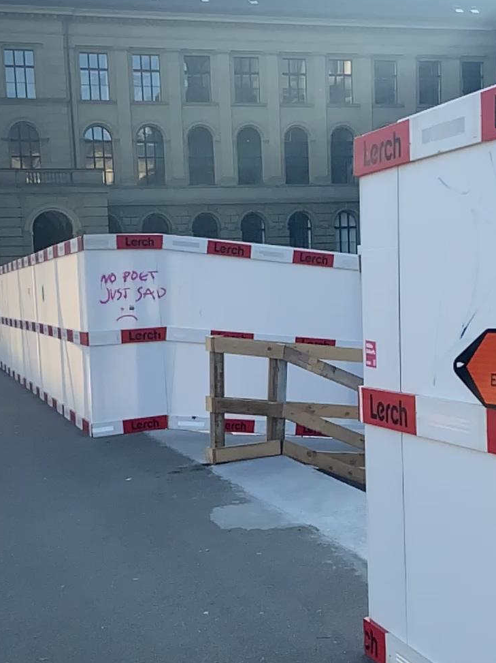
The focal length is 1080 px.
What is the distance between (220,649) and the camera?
180 inches

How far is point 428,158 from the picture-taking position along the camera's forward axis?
3.72 metres

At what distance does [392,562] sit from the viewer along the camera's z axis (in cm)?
414

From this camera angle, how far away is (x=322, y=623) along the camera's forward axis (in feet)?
16.0

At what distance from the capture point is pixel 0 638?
4800mm

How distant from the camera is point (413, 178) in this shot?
3.82 metres

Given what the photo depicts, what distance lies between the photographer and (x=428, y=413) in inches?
149

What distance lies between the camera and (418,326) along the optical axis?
12.6ft

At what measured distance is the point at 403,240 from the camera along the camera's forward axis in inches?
155
